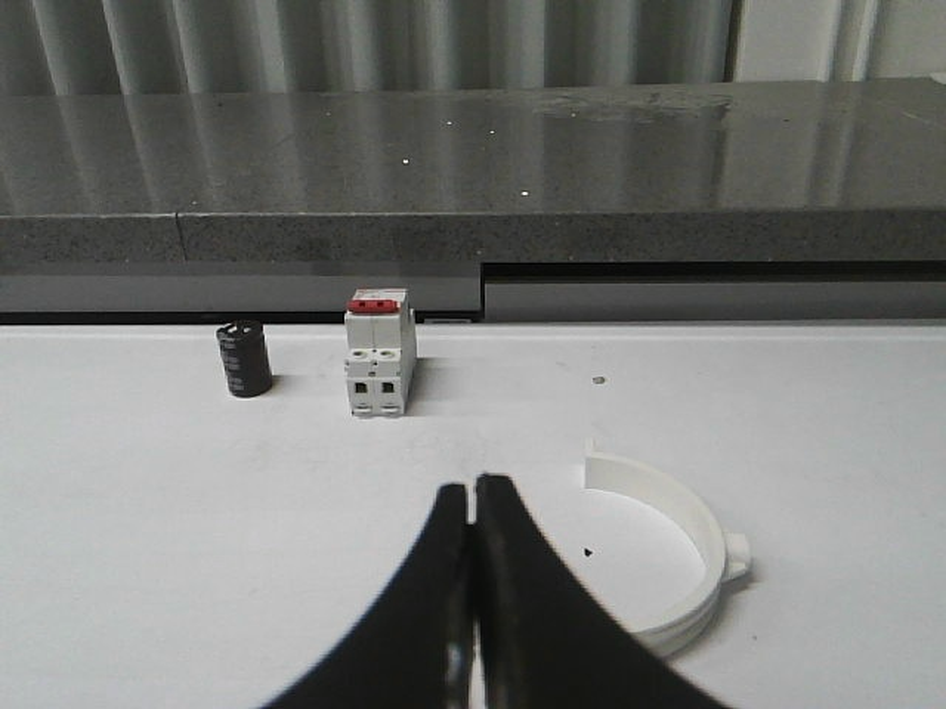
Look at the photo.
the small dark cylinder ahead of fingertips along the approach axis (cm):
35.3
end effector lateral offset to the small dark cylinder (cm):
left 15.6
